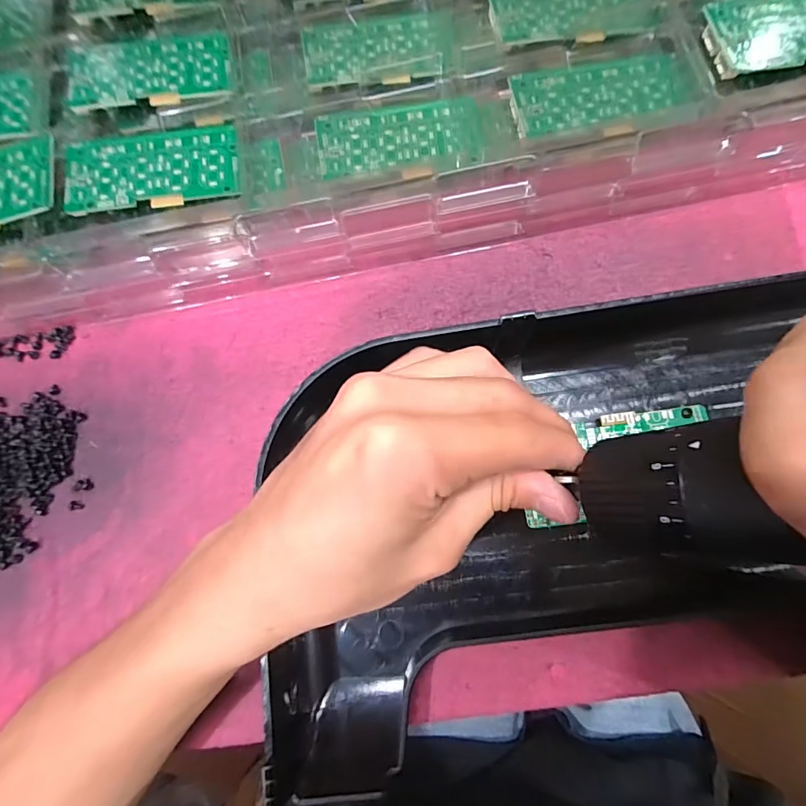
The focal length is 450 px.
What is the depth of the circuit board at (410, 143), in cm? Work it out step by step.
Opposite edges: (317, 150), (482, 129)
Real size: about 9.5 cm
Apparent size = sqrt((482 - 317)^2 + (150 - 129)^2) = 166 px
Depth = focal length * real size / apparent size = 450 * 9.5 / 166 = 25.8 cm
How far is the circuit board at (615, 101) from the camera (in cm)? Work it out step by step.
Opposite edges: (511, 108), (695, 77)
Real size: about 10.4 cm
Apparent size = sqrt((695 - 511)^2 + (108 - 77)^2) = 187 px
Depth = focal length * real size / apparent size = 450 * 10.4 / 187 = 25.0 cm
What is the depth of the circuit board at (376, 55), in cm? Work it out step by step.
Opposite edges: (303, 58), (452, 39)
Real size: about 9.2 cm
Apparent size = sqrt((452 - 303)^2 + (58 - 39)^2) = 150 px
Depth = focal length * real size / apparent size = 450 * 9.2 / 150 = 27.6 cm
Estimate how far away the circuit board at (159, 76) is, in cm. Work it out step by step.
Opposite edges: (68, 80), (231, 60)
Real size: about 9.6 cm
Apparent size = sqrt((231 - 68)^2 + (80 - 60)^2) = 164 px
Depth = focal length * real size / apparent size = 450 * 9.6 / 164 = 26.3 cm
